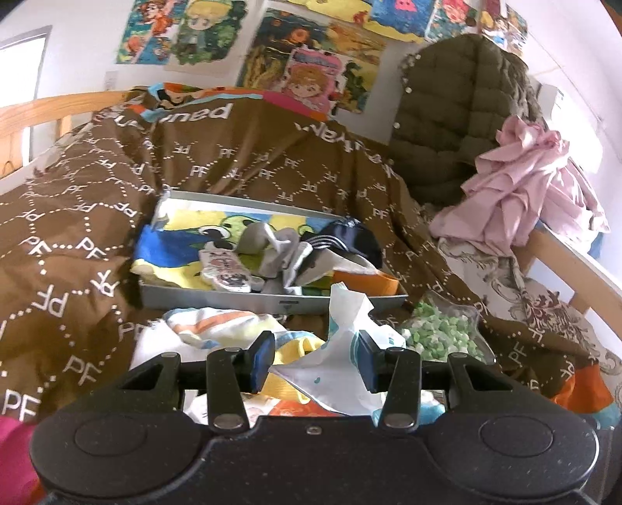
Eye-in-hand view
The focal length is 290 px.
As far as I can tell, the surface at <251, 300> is thirty-one centimetres from the camera.
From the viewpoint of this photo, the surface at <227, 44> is eighty-four centimetres away.
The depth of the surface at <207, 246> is forty-one centimetres.
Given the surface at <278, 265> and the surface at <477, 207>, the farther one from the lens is the surface at <477, 207>.
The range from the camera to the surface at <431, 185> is eighty-one centimetres.
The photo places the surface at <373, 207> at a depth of sixty centimetres.
